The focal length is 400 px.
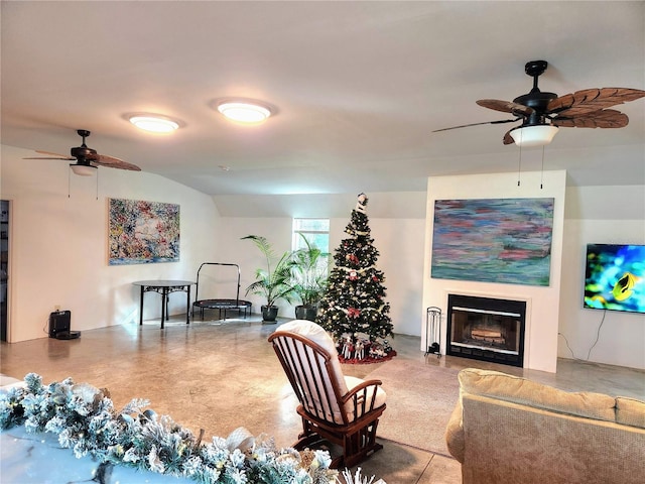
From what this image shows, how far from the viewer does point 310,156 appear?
514 centimetres

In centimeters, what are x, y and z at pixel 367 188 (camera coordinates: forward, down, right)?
(660, -89, 74)

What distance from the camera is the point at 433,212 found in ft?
18.9

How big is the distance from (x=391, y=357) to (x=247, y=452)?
4.83 m

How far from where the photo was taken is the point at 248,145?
15.6 ft

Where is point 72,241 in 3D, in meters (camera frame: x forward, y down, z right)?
(6.09, -0.01, -3.83)

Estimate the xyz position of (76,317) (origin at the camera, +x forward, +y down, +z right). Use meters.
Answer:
(6.21, 1.17, -3.84)

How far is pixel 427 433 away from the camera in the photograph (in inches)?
130

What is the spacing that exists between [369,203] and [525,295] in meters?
2.87

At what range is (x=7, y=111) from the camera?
12.2 feet

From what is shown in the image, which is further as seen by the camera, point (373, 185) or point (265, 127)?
point (373, 185)

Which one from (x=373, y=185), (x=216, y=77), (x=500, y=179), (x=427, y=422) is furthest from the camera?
(x=373, y=185)

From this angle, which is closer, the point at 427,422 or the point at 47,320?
the point at 427,422

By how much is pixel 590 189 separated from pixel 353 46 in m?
4.53

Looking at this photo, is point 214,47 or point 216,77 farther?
point 216,77

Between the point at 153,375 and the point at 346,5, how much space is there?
418 cm

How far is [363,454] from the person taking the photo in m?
2.86

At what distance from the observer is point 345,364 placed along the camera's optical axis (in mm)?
5145

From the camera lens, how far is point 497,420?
191 centimetres

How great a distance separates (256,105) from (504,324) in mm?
4325

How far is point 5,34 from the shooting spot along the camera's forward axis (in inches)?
88.4

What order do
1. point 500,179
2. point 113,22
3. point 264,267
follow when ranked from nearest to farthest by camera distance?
point 113,22 < point 500,179 < point 264,267

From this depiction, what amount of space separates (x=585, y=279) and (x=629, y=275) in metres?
0.48
